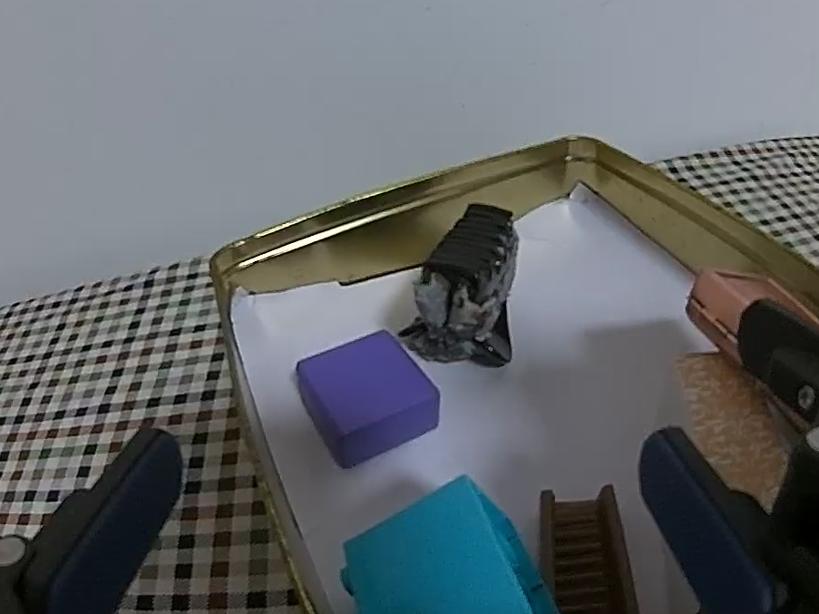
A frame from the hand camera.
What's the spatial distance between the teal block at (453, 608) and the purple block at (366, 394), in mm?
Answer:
89 mm
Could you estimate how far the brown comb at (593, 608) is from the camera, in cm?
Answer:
12.2 cm
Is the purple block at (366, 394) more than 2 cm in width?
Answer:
Yes
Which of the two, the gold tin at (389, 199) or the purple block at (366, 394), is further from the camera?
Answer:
The gold tin
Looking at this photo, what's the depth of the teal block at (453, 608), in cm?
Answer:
10.0 cm
